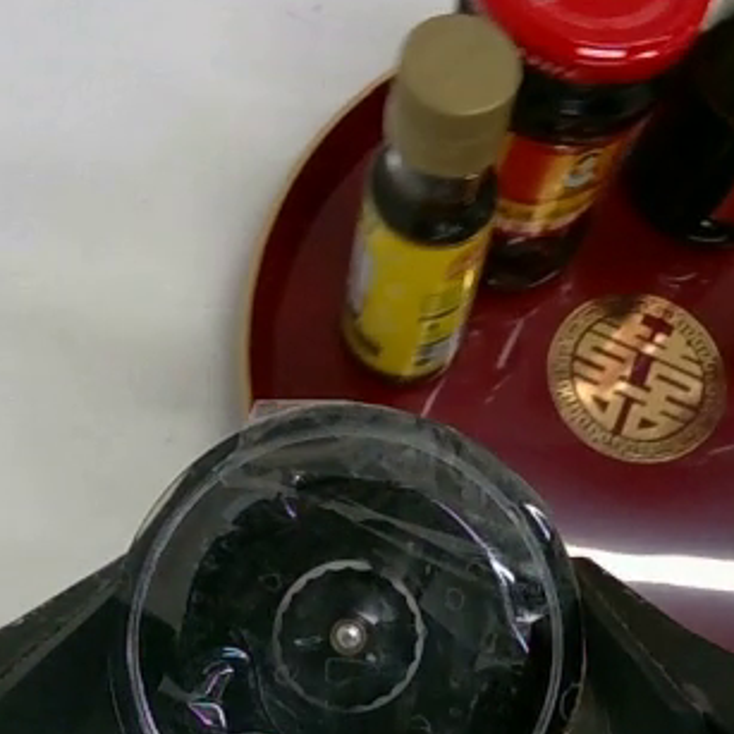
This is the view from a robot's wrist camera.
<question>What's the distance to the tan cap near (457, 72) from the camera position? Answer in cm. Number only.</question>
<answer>20.9</answer>
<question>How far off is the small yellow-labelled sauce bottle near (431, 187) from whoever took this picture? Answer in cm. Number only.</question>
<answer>23.6</answer>
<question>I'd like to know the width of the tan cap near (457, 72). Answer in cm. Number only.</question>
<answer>2.7</answer>
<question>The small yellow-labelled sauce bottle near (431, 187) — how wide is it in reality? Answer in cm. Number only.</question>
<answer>3.5</answer>
